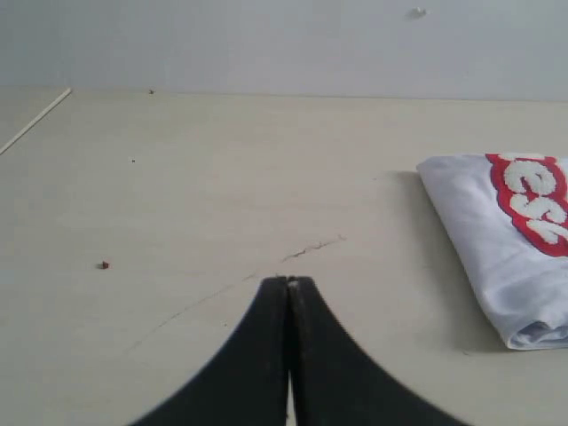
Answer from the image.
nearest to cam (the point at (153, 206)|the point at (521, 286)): the point at (521, 286)
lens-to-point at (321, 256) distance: 39 centimeters
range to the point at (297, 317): 9 centimeters
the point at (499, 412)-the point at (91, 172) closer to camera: the point at (499, 412)
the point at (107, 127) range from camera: 58 centimeters
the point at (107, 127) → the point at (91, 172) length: 11 centimeters
